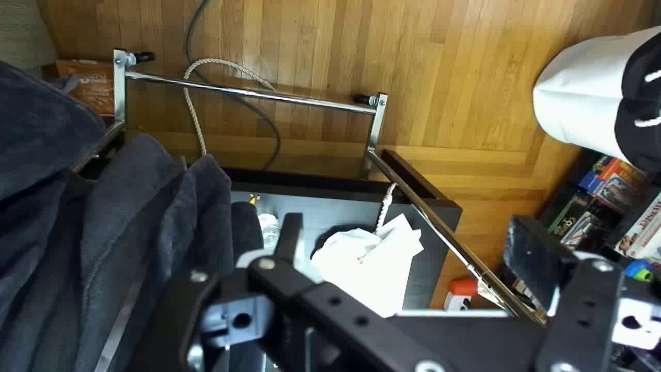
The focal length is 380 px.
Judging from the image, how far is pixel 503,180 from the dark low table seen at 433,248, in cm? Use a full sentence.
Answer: The vector from pixel 503,180 to the dark low table seen at 433,248 has a length of 73.2 cm.
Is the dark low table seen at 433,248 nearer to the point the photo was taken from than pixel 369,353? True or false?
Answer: False.
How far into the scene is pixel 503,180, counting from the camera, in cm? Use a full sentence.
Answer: In this image, the depth of pixel 503,180 is roughly 154.6 cm.
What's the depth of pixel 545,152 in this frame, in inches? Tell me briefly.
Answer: The range from the camera to pixel 545,152 is 60.8 in.
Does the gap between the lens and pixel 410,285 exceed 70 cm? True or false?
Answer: True.
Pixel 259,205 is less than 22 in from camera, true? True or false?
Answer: False.
